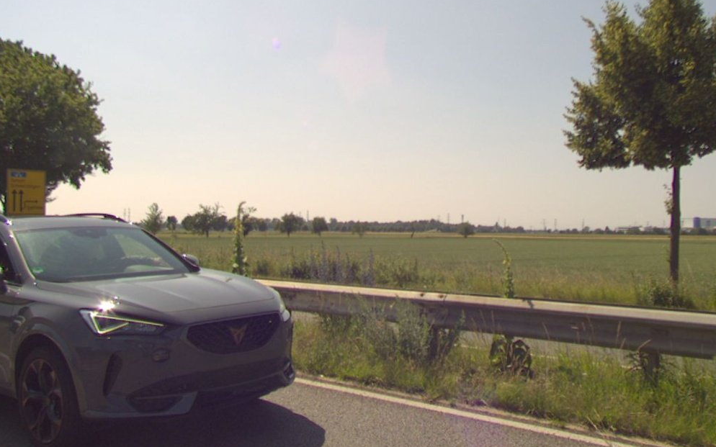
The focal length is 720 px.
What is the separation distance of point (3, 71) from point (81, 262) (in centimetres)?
3947

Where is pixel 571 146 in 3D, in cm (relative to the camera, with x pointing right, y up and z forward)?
(611, 215, 2084)

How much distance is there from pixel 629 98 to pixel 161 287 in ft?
55.2

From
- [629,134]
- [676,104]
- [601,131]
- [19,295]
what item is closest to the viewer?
[19,295]

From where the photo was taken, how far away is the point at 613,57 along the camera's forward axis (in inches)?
737

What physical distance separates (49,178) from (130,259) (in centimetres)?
4051

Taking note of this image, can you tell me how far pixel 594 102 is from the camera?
20.2 metres

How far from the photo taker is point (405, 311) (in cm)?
651

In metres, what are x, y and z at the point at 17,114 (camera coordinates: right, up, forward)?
(-17.77, 5.51, 36.71)

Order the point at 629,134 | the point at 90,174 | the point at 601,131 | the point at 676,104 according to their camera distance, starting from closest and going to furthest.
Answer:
the point at 676,104, the point at 629,134, the point at 601,131, the point at 90,174

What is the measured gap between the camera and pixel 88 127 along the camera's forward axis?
132ft

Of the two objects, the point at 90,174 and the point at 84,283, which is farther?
the point at 90,174

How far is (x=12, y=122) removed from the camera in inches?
1435

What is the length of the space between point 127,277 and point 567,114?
729 inches

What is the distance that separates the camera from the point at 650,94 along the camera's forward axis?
19231 millimetres

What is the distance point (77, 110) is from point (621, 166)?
29758 millimetres

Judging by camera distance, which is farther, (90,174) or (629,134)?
(90,174)

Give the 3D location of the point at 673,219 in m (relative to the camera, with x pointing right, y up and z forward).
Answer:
(8.51, 0.09, 19.77)

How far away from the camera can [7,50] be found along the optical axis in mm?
42849

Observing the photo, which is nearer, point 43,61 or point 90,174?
point 43,61

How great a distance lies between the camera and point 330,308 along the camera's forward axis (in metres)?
7.34

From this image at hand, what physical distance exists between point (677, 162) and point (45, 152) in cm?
3801

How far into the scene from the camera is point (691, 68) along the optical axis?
57.9ft
